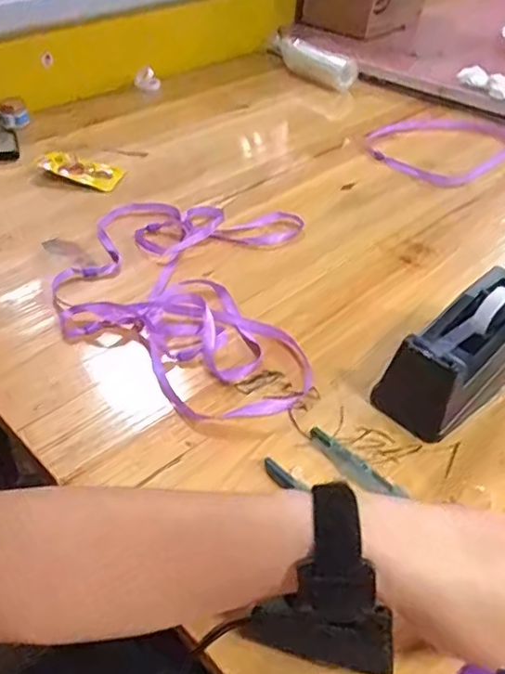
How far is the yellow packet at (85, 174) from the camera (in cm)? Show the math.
Edges: (38, 159), (119, 182)
True span ~ 10.3 cm
Span in the image = sqrt((119 - 38)**2 + (182 - 159)**2) = 84 px
Focal length ~ 610 px
Distance from the camera = focal length * true span / span in the image = 610 * 10.3 / 84 = 74.8 cm
